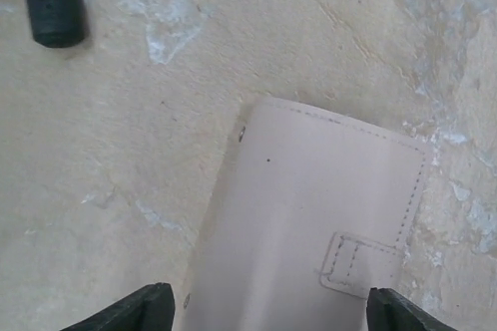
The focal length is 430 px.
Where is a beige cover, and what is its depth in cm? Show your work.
Location: (304, 245)
Edges: (216, 216), (396, 280)
Apparent size = √((396 - 216)² + (280 - 216)²) = 191 px
Actual size ≈ 7.4 cm
Distance = focal length × actual size / apparent size = 430 × 7.4 / 191 = 16.7 cm
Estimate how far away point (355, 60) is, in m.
0.191
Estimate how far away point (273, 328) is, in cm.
16.1
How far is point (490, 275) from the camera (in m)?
0.204
